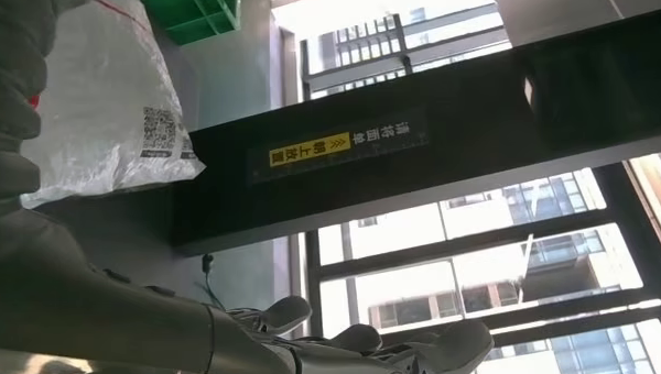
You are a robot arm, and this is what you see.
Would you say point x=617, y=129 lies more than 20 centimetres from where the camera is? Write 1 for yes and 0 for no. 1
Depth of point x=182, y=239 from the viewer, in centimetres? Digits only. 56.2
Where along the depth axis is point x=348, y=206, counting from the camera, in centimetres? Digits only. 50.7
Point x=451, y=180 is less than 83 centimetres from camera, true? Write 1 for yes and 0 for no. 1
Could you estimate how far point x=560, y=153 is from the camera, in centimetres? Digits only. 47.7
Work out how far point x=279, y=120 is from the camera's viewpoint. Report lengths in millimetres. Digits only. 593
